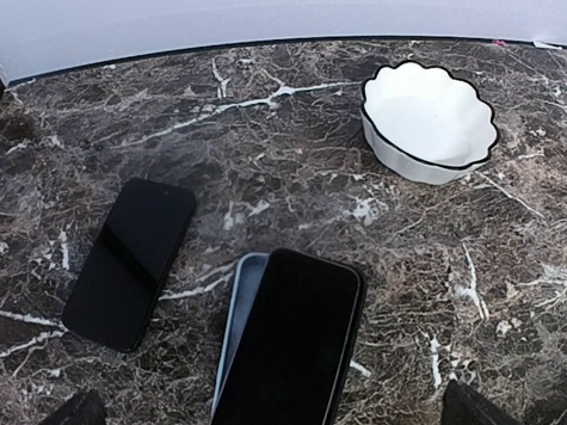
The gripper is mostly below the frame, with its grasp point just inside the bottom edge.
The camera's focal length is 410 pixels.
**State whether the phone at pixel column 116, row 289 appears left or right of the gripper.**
The answer is left.

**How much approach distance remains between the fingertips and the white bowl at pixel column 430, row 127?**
32.6 cm forward.

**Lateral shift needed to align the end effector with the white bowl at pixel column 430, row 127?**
16.5 cm to the right, more or less.

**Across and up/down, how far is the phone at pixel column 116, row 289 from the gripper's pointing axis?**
It's 12.1 cm to the left and 10.1 cm down in the gripper's frame.

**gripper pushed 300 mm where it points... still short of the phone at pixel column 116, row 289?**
No.

